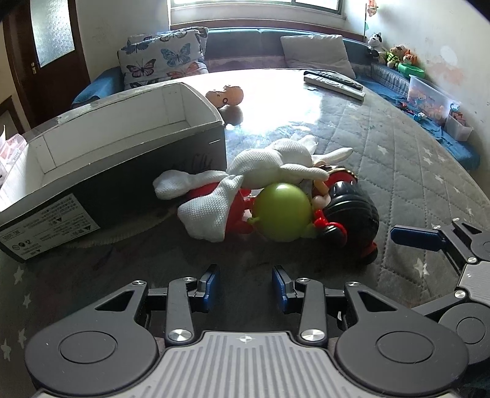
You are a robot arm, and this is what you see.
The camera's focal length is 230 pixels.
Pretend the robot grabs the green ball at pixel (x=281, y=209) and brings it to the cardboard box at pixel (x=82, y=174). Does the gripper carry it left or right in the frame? Left
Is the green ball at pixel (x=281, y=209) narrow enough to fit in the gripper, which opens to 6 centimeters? Yes
